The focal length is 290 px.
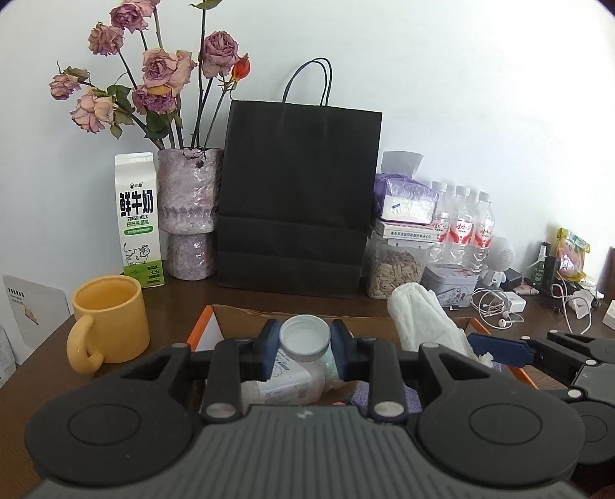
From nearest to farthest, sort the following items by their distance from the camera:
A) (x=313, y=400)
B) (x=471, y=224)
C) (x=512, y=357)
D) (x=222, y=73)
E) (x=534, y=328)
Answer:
1. (x=512, y=357)
2. (x=313, y=400)
3. (x=222, y=73)
4. (x=534, y=328)
5. (x=471, y=224)

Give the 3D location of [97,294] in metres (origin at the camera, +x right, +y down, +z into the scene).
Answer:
(-0.271, 0.050, 0.300)

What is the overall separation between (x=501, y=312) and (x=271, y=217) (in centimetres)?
47.6

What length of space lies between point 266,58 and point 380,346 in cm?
57.6

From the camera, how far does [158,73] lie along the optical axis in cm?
29.5

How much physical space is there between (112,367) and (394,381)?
33.1cm

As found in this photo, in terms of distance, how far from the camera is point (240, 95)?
1.616 feet

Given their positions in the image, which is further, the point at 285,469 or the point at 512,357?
the point at 512,357

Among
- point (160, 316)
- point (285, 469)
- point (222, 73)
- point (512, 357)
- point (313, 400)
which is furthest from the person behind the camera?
point (160, 316)

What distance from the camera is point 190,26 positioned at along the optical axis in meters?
0.430

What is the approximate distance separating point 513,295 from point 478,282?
98 mm

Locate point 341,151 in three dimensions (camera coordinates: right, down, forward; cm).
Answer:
(5.8, -16.8, 43.5)

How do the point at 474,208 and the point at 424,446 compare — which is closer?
the point at 424,446

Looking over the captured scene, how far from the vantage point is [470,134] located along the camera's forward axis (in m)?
0.519

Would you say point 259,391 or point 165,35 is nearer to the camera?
point 259,391

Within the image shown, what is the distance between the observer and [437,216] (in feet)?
1.794

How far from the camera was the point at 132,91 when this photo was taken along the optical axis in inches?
16.04

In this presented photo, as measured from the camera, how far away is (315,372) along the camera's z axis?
253 millimetres

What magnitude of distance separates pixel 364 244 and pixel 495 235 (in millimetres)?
388

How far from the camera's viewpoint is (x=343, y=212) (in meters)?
0.463

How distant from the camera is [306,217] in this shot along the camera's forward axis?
0.470 metres

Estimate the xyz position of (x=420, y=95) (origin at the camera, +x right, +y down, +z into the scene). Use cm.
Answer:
(23.8, -33.4, 49.5)

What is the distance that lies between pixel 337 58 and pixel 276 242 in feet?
1.273
